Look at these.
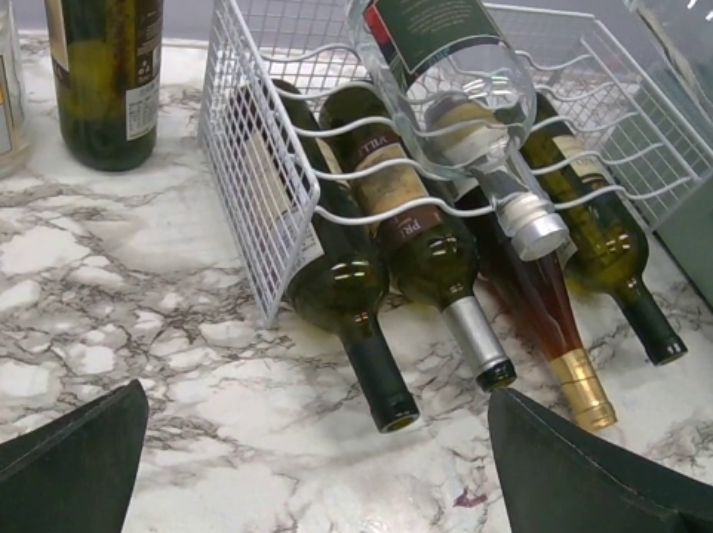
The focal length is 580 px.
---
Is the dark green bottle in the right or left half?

left

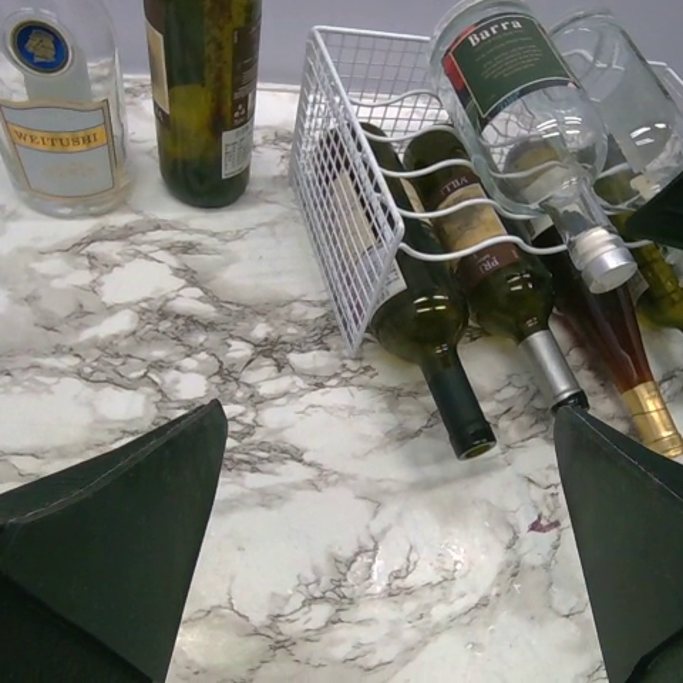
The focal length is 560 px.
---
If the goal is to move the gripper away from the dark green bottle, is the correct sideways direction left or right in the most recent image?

right

